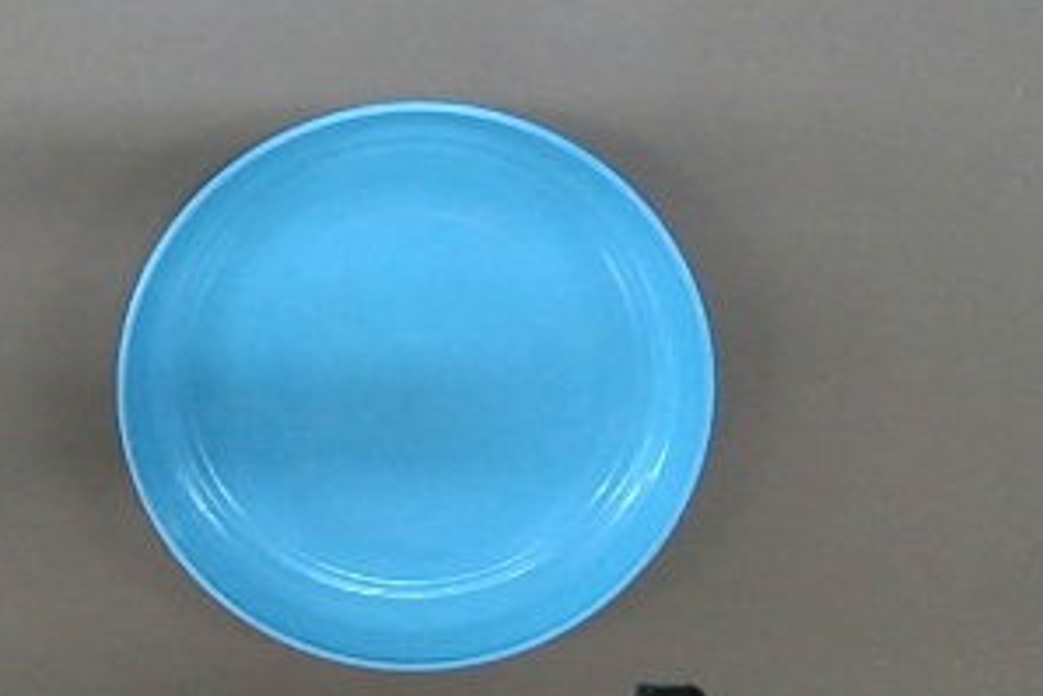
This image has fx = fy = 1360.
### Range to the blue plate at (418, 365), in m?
approx. 0.469 m

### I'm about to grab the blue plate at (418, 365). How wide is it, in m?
approx. 0.197 m

